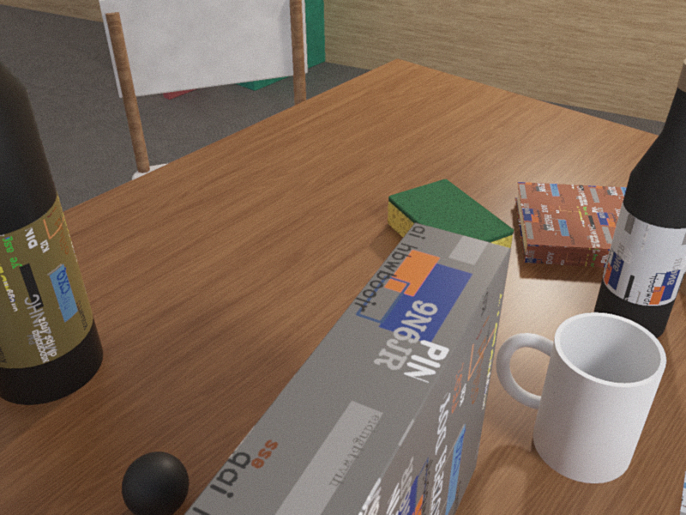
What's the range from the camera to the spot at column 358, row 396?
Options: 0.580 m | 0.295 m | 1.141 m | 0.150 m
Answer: 0.295 m
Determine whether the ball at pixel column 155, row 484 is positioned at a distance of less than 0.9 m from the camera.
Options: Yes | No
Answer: Yes
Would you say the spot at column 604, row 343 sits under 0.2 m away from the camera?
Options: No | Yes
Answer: No
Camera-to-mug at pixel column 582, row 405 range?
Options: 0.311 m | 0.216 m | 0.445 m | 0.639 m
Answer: 0.445 m
